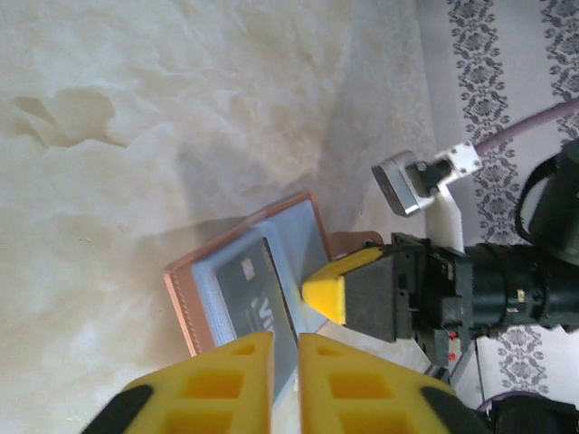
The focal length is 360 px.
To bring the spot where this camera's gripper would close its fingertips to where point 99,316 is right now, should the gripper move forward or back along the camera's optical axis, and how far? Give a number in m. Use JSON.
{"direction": "forward", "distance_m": 0.061}

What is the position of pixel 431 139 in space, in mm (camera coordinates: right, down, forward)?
(250, -135, 595)

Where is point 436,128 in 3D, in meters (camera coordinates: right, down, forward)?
(0.297, -0.177, 0.686)

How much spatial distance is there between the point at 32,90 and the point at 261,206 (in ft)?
0.459

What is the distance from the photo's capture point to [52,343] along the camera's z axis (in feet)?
0.457

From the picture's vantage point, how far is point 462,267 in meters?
0.202

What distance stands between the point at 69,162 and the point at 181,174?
0.057m

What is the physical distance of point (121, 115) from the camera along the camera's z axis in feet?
0.567

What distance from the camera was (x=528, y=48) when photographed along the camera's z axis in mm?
589

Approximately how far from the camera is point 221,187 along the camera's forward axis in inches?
8.58

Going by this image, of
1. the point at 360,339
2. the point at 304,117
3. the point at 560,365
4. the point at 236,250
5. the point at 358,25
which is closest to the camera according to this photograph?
the point at 236,250

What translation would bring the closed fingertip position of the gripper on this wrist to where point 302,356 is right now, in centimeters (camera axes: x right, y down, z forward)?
(0.3, -0.5, -1.7)

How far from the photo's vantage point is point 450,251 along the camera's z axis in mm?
219

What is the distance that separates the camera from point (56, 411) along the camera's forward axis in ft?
0.452

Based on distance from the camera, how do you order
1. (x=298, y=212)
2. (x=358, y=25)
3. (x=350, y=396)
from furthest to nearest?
(x=358, y=25)
(x=298, y=212)
(x=350, y=396)

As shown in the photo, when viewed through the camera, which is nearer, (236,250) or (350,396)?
(350,396)

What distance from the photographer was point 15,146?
0.137m

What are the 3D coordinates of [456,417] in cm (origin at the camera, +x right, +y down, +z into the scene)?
(2.7, 3.1, 5.6)

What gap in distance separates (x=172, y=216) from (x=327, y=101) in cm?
20.7

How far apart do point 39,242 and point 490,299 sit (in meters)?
0.250

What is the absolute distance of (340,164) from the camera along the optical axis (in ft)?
1.112

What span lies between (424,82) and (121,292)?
60.6cm

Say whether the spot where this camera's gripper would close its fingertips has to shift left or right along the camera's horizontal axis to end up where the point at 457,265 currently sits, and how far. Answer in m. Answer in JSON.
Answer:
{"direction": "right", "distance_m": 0.098}

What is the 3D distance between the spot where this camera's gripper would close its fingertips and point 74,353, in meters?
0.103

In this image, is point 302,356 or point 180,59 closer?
point 302,356

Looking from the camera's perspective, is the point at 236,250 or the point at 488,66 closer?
the point at 236,250

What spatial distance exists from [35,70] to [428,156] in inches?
21.34
